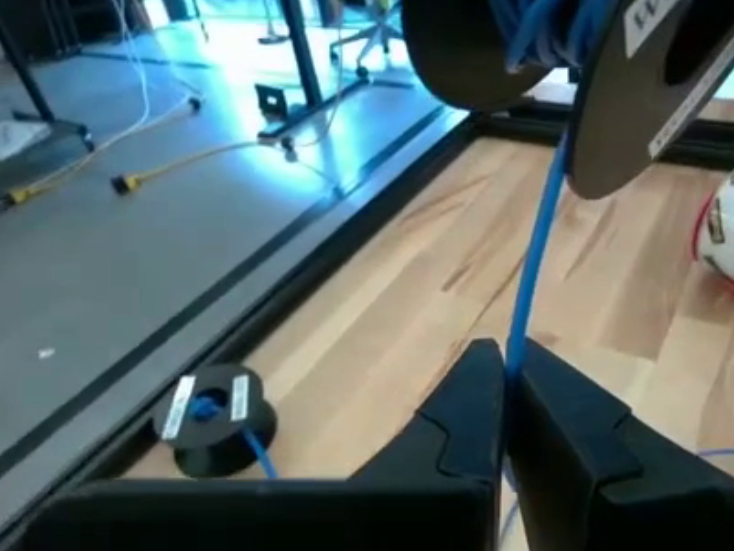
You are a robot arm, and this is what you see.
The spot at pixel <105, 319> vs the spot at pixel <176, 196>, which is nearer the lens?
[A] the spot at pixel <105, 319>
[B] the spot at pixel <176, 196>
[A] the spot at pixel <105, 319>

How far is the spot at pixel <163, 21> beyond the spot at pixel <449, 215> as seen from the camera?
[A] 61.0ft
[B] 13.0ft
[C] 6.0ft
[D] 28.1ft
[B] 13.0ft

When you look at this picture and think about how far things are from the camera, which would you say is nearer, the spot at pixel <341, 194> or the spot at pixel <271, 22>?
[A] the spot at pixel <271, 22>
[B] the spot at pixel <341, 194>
[B] the spot at pixel <341, 194>

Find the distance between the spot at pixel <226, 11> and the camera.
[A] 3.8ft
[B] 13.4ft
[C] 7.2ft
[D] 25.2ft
[B] 13.4ft

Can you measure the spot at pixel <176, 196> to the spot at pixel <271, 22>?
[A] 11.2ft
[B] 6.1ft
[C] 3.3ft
[B] 6.1ft

